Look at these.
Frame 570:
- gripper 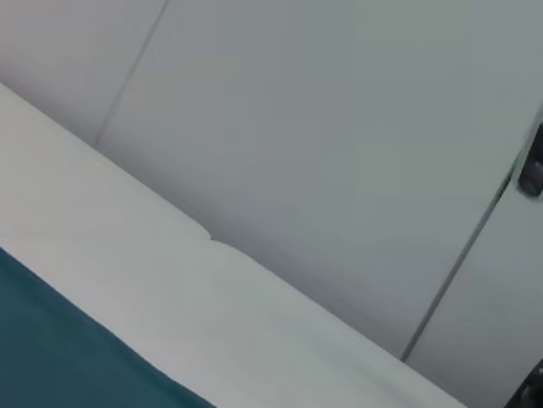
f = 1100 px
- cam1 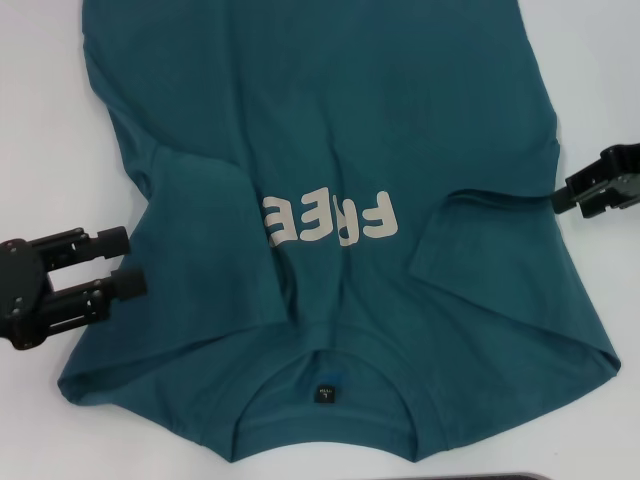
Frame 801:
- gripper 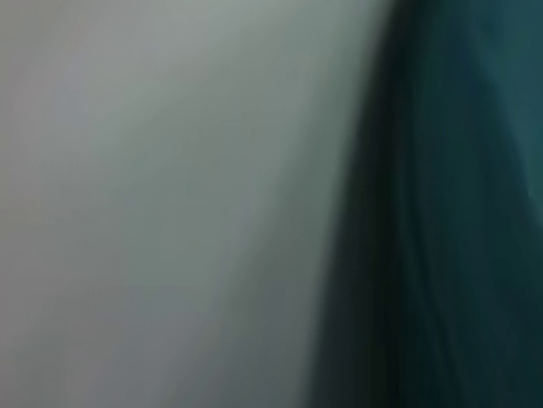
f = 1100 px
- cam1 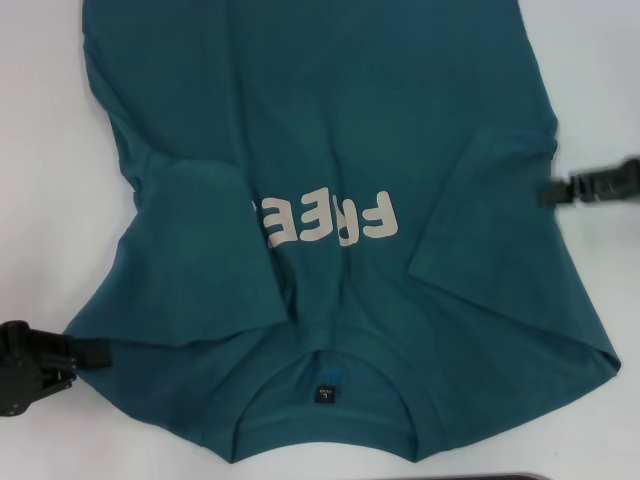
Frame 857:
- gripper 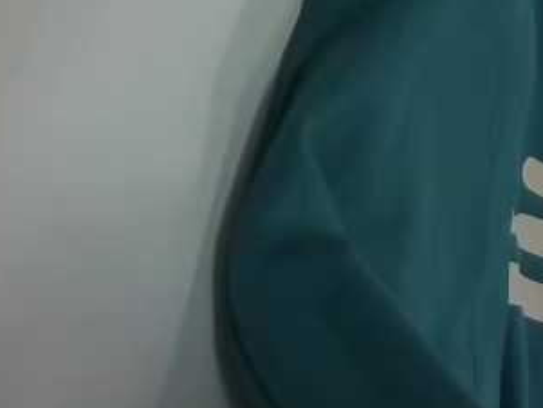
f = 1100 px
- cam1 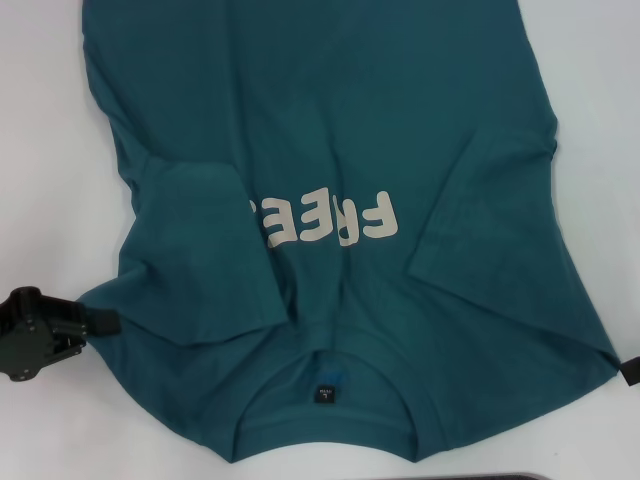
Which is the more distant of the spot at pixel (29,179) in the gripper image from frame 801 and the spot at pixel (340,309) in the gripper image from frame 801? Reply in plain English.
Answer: The spot at pixel (340,309) in the gripper image from frame 801, by depth.
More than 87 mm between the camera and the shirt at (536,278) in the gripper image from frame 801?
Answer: yes
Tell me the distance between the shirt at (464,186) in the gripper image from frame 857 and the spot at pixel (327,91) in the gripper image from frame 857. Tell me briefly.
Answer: That's roughly 71 mm.
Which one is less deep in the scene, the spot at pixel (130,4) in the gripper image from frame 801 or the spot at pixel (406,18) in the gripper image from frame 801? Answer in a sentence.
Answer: The spot at pixel (130,4) in the gripper image from frame 801 is closer to the camera.
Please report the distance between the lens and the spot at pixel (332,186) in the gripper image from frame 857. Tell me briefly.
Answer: That's 209 mm.
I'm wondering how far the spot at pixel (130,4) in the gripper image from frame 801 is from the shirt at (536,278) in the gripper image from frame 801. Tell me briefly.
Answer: 99 mm or so.
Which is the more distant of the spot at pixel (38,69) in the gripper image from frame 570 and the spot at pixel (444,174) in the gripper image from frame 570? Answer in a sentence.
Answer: The spot at pixel (38,69) in the gripper image from frame 570 is more distant.
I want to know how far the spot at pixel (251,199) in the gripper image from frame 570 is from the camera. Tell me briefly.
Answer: Maybe 1045 mm.
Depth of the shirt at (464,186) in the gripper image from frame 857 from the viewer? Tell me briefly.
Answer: Roughly 269 mm.
